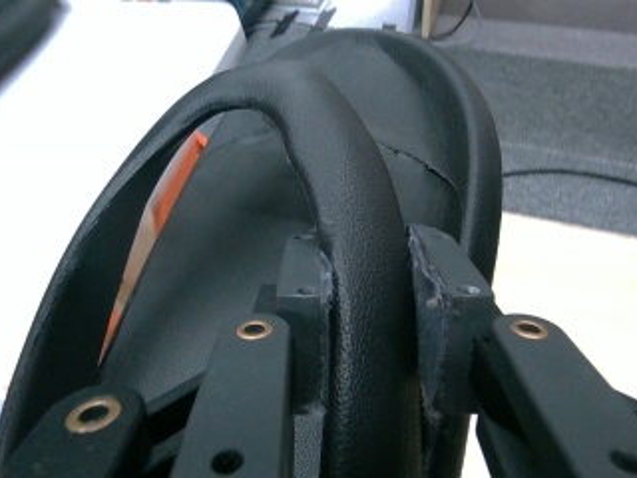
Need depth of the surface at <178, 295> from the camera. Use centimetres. 14.6 cm
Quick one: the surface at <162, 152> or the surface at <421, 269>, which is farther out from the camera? The surface at <162, 152>
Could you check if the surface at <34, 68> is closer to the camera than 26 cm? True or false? False
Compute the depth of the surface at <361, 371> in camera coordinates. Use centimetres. 7.6 cm
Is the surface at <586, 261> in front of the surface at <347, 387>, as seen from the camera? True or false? False
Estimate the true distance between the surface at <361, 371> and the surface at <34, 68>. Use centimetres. 67.1 cm
